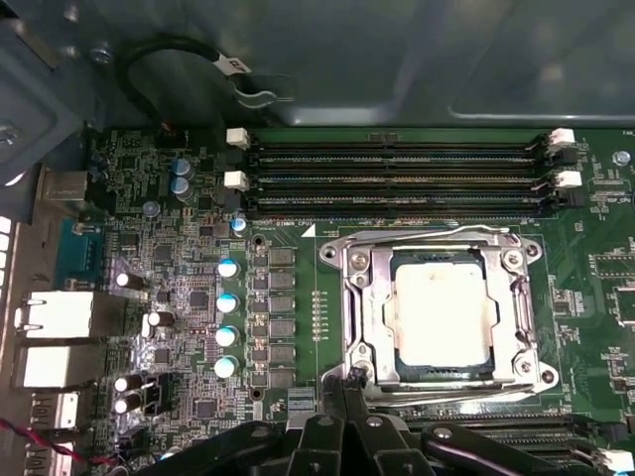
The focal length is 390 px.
sensor-to-cpu at pixel x=442, y=311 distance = 6.7 in.
3D dist the point at x=44, y=228 to the point at x=426, y=243 = 6.3 in.
the point at x=426, y=243 depth from viewpoint = 7.1 in.
the motherboard at pixel x=287, y=328 distance from lens = 6.5 in.
the point at x=439, y=449 or the socket at pixel x=357, y=297 in front = The point at x=439, y=449.
lens-to-point at x=44, y=228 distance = 6.1 in.
